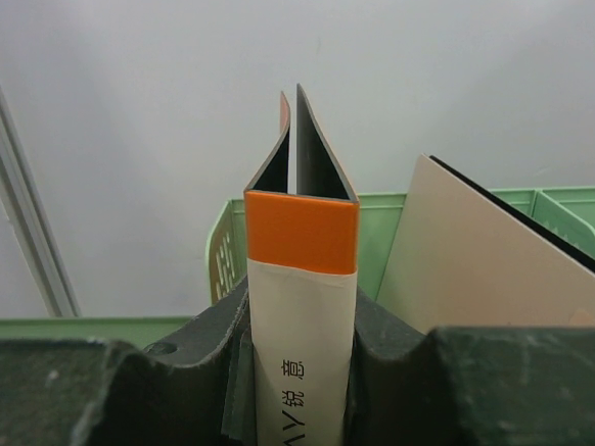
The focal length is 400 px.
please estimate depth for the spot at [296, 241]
0.078 m

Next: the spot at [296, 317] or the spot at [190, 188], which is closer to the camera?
the spot at [296, 317]

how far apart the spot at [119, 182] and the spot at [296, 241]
0.502 m

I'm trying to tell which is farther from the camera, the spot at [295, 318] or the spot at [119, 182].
the spot at [119, 182]

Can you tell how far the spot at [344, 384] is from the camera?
0.085 m

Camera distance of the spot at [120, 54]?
0.457 m

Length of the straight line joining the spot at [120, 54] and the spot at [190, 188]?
0.172 m

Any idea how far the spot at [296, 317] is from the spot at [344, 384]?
0.018 m

